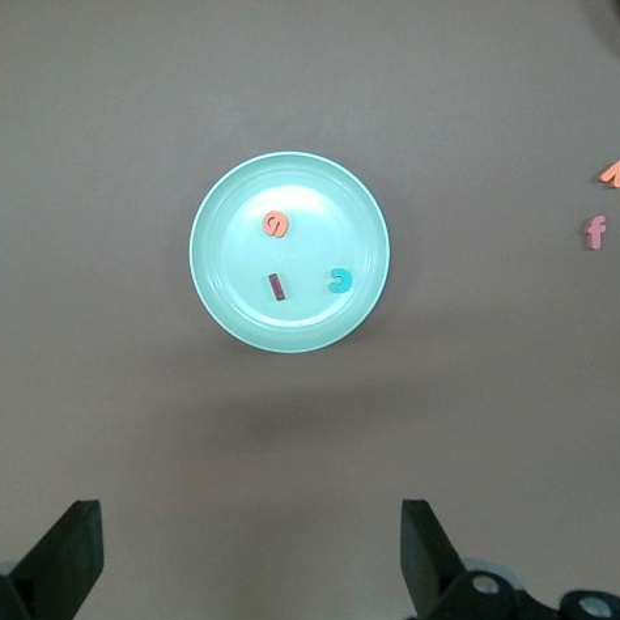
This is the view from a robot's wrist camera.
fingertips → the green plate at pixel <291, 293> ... 373 mm.
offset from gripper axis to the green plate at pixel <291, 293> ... Right 16 mm, up 57 mm.
